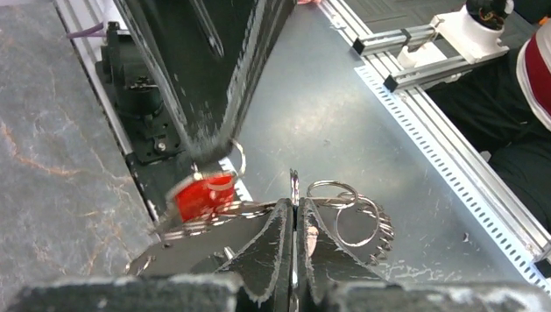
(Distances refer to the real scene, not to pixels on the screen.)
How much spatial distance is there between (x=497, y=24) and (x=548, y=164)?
1.091ft

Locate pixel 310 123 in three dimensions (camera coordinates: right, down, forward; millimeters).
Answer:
(61, -56, 650)

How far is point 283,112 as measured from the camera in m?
0.649

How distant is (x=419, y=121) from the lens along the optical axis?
72.3cm

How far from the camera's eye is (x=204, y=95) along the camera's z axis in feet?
0.428

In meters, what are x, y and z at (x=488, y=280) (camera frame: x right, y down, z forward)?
(0.327, 0.191, 0.556)

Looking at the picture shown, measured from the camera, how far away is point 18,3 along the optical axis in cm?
66.4

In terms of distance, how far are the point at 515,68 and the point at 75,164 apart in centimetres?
89.6

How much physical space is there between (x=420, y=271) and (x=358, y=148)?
221 mm

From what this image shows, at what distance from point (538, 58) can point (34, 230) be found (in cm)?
94.4

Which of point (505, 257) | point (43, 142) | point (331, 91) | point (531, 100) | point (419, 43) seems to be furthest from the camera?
point (419, 43)

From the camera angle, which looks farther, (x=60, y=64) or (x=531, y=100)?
(x=531, y=100)

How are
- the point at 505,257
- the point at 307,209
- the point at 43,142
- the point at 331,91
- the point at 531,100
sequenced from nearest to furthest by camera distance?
the point at 307,209 < the point at 43,142 < the point at 505,257 < the point at 331,91 < the point at 531,100

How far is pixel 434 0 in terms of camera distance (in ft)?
9.257

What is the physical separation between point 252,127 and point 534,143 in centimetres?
62.9

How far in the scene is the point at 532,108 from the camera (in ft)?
2.567

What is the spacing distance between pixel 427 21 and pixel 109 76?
2609mm

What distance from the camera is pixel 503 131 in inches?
33.46

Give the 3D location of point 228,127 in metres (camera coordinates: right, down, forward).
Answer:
(-0.016, -0.010, 0.129)

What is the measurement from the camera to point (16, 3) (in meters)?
0.660

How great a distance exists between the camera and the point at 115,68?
0.451 meters

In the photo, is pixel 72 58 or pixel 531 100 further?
pixel 531 100

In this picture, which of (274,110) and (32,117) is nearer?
(32,117)
